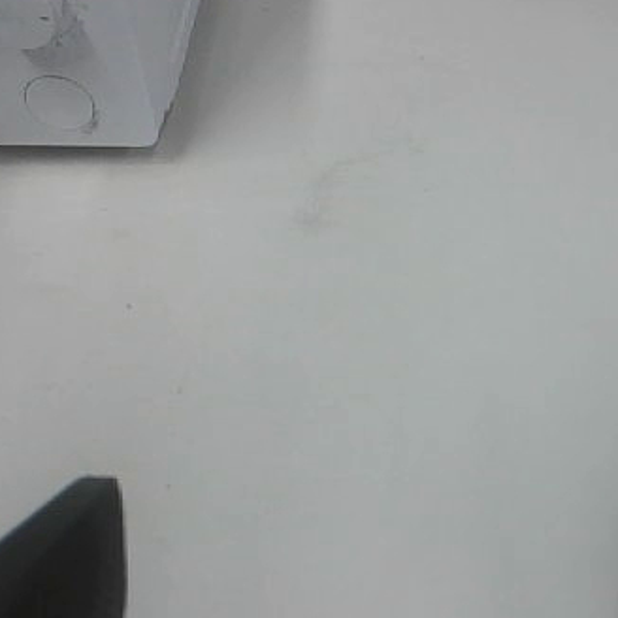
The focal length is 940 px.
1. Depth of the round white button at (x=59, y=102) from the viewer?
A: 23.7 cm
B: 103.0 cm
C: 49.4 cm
C
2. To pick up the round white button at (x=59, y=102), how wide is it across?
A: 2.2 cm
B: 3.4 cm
B
